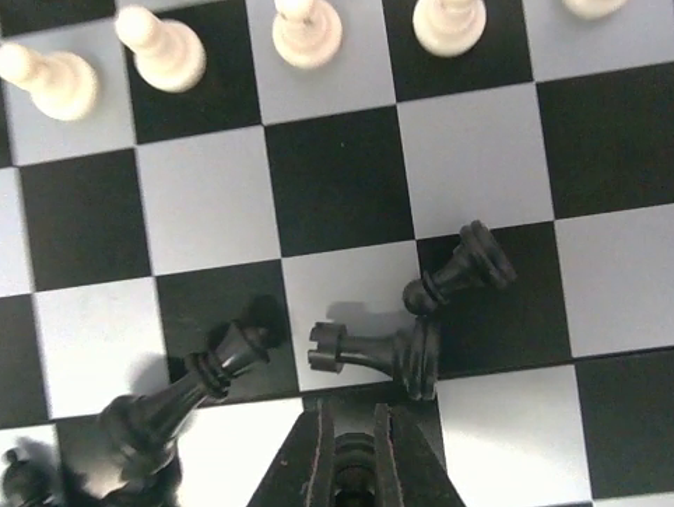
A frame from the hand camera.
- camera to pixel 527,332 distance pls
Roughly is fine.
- 12 cm
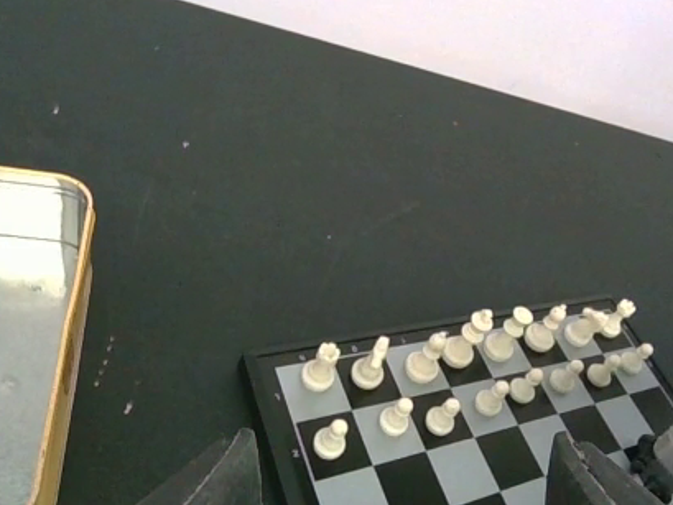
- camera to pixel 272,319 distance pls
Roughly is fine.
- 38 cm
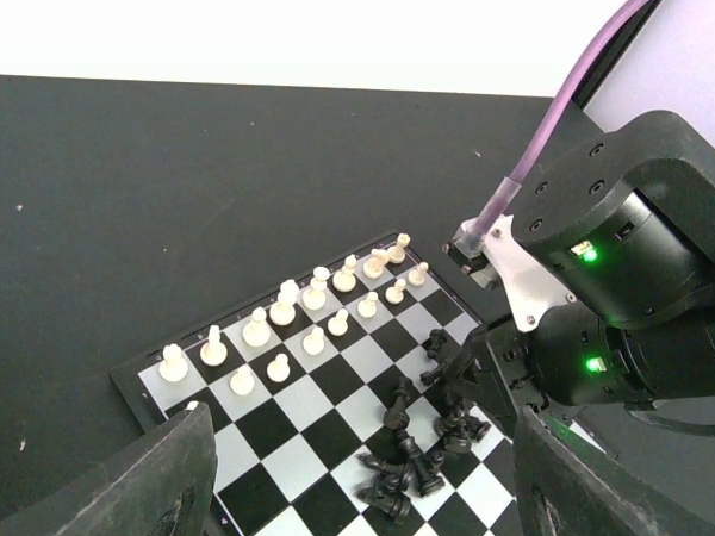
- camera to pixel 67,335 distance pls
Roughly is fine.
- 33 cm
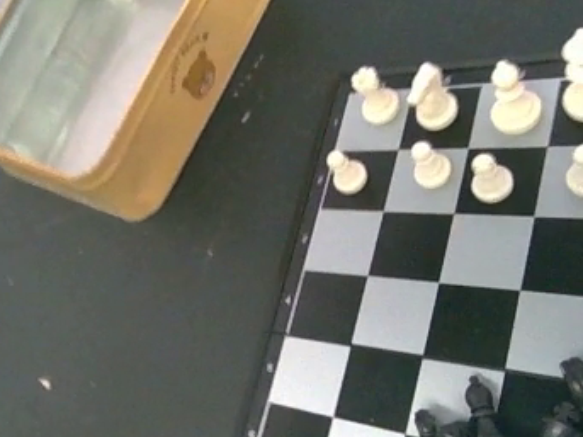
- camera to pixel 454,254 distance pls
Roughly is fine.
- 29 cm
